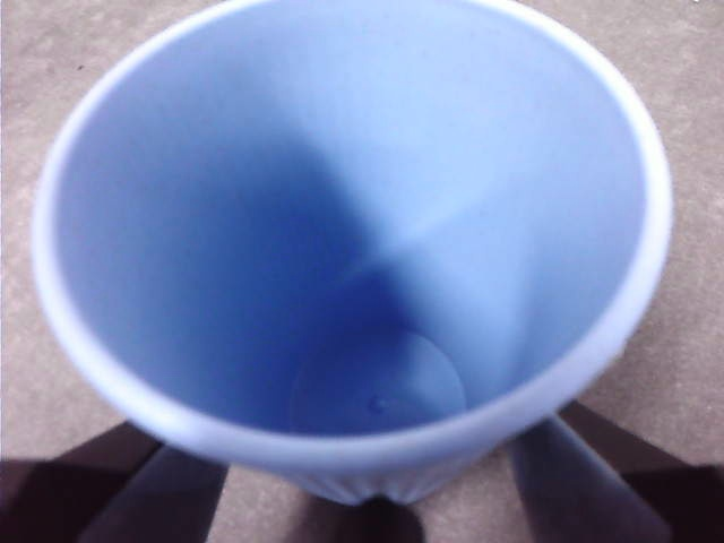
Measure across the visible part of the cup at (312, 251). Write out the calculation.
Physical size ≈ 7.2 cm
Edges: (34, 251), (665, 251)
Size in the image = 665 − 34 = 631 px
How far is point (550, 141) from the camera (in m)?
0.084
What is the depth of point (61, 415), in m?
0.165
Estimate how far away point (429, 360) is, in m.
0.153
